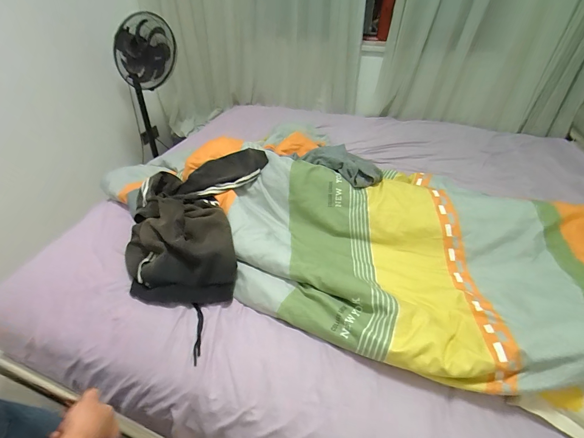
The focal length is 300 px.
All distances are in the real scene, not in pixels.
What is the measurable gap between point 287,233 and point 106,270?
54.5 centimetres

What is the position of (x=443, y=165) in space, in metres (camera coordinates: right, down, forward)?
(0.726, -0.255, 1.450)

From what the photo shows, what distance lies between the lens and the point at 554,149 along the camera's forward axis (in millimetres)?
1403

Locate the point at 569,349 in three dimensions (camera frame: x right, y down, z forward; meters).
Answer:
(0.527, 0.249, 0.575)

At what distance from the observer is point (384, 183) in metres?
1.042

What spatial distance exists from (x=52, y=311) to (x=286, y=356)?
67.8cm

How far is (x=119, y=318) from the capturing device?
0.796 metres

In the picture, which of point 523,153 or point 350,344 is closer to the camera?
point 350,344

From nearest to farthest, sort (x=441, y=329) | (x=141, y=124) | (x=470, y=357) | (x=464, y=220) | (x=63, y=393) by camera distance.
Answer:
(x=63, y=393) → (x=470, y=357) → (x=441, y=329) → (x=464, y=220) → (x=141, y=124)

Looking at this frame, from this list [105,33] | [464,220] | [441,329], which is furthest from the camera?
[105,33]

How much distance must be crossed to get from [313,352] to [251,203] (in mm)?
545

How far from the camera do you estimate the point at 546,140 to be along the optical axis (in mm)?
1466

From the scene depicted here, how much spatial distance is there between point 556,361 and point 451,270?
336 millimetres

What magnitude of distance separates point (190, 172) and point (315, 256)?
54.1cm

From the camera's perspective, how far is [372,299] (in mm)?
726

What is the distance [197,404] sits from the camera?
670 millimetres

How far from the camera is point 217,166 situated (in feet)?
3.480

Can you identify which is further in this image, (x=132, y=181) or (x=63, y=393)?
(x=132, y=181)

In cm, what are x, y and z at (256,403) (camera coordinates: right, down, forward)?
(-7.6, 40.0, 65.6)

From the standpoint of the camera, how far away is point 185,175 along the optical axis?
105.6 centimetres

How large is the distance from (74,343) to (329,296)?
0.671 meters

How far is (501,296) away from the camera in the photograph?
0.771m
